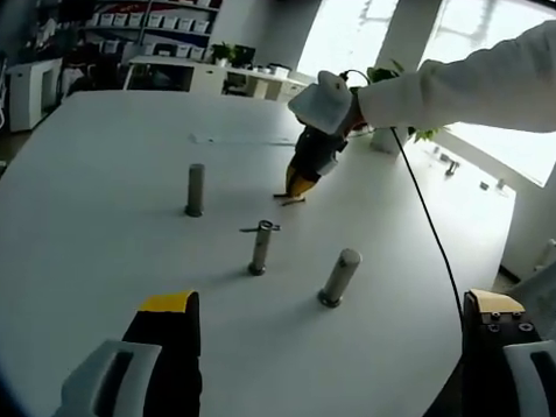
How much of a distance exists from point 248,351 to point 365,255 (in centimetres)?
20.7

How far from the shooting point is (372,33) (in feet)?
8.13

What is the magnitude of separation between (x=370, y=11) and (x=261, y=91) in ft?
6.55

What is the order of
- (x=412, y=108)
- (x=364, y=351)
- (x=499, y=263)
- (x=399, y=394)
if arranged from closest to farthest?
(x=399, y=394), (x=364, y=351), (x=412, y=108), (x=499, y=263)

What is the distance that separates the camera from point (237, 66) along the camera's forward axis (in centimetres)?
316.6

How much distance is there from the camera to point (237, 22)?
13.171 ft

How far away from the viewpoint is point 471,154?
1732 mm

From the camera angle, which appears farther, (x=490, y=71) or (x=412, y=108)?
(x=412, y=108)

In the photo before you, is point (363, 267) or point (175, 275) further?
point (363, 267)

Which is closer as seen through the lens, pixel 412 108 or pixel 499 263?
pixel 412 108

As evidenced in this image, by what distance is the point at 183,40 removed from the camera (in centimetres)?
382.1

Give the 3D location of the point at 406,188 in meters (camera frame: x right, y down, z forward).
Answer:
(0.330, -0.050, 0.576)

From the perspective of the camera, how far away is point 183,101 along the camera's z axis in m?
0.79

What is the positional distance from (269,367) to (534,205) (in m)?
2.42

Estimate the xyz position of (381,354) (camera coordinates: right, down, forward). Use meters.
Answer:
(0.090, 0.142, 0.190)

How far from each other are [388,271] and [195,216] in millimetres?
261

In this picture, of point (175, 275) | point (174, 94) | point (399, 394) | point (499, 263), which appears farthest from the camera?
point (174, 94)

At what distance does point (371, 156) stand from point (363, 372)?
697 mm

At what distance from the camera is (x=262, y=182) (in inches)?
16.87

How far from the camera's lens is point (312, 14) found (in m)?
3.30

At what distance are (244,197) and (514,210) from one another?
234.9 centimetres

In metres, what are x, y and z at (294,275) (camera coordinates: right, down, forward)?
(0.016, 0.074, 0.265)

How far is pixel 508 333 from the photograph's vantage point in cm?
5.0
